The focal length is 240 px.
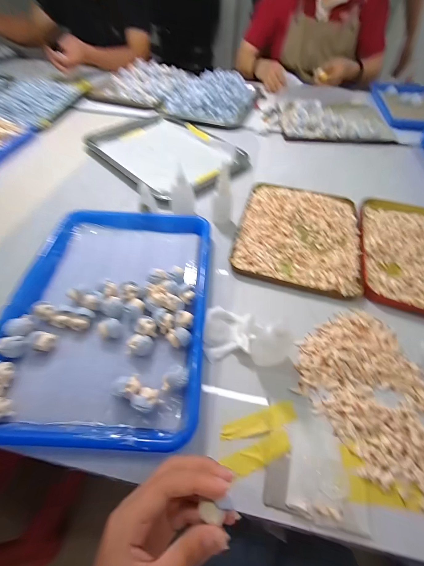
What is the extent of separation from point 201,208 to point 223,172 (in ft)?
0.27

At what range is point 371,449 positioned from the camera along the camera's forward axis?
236 mm

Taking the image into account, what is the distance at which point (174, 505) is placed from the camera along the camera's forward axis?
0.19 m

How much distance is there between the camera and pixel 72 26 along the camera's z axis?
1.07 meters

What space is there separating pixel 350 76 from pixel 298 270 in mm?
903

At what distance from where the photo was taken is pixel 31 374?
0.27 metres

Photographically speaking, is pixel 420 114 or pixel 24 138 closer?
pixel 24 138

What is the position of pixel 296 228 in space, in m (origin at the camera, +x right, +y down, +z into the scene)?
(0.152, -0.099, 0.427)

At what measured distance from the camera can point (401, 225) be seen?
43.0 cm

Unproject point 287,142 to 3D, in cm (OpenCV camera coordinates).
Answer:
(20.3, -38.1, 64.1)

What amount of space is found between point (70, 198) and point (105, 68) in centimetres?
73.8

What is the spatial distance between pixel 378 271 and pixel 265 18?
1.06 metres

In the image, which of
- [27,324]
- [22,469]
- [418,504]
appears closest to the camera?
[418,504]

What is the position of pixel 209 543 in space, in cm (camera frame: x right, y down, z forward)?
(-0.2, 17.4, 15.8)

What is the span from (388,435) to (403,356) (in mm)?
98

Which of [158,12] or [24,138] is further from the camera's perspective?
[158,12]

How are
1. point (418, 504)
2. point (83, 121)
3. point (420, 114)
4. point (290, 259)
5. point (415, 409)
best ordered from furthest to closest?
point (420, 114) > point (83, 121) > point (290, 259) > point (415, 409) > point (418, 504)

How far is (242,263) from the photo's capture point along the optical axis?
371 mm

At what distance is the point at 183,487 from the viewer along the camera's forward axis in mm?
163

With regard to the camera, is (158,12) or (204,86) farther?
(158,12)

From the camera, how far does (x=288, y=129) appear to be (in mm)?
636

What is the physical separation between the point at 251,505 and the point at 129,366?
0.588 feet

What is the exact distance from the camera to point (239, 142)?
624mm
